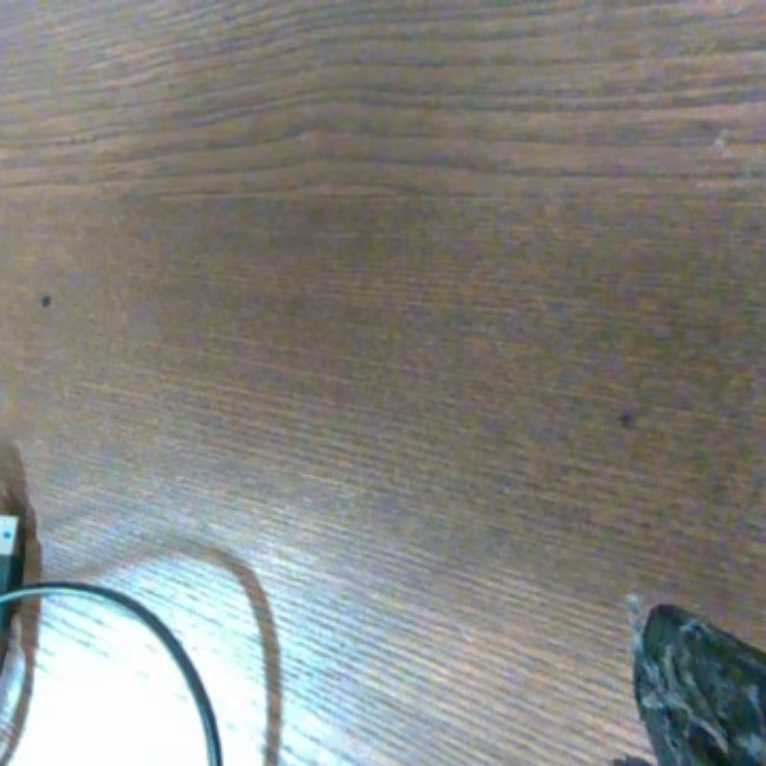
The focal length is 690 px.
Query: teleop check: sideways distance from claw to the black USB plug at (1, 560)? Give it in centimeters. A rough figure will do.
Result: Left: 11 centimeters.
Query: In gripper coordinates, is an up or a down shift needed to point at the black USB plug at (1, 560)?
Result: Down.
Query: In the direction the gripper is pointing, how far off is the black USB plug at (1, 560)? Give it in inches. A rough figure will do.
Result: 5 inches.
